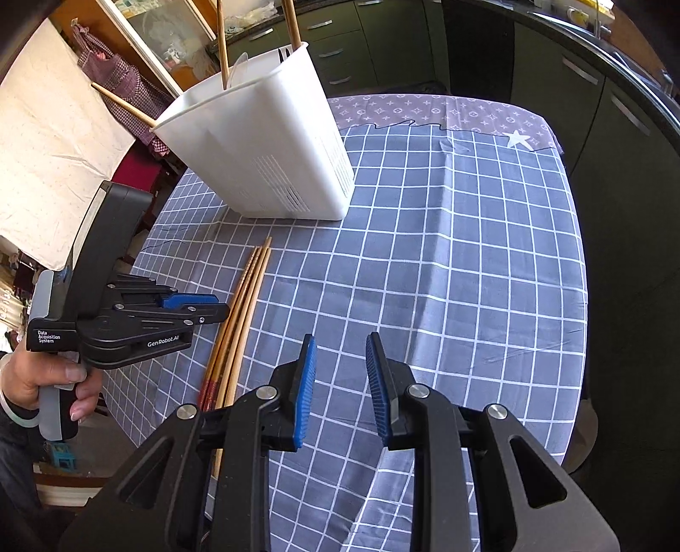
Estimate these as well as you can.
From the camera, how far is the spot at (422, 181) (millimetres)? 235 millimetres.
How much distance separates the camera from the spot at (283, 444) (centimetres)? 6.5 centimetres.
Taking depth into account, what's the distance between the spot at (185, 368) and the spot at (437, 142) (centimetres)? 37.4 centimetres.
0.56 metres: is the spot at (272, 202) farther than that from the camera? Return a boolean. False
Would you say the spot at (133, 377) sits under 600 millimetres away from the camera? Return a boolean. True
